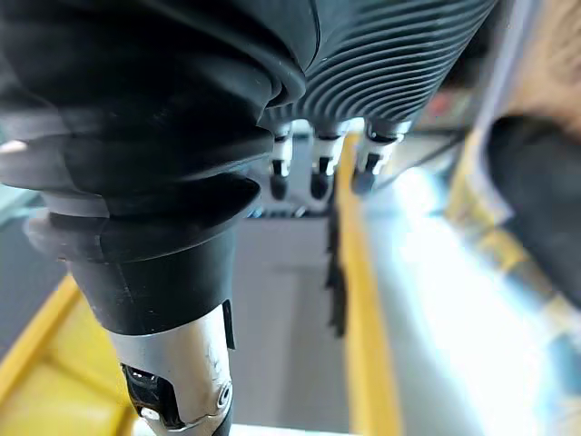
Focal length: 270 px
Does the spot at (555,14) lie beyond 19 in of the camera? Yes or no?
No.
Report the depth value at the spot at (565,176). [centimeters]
25.0
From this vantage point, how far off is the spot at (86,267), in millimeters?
58
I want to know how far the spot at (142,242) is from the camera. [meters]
0.054
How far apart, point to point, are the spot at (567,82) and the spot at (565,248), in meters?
0.157
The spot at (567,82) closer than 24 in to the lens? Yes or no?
Yes.
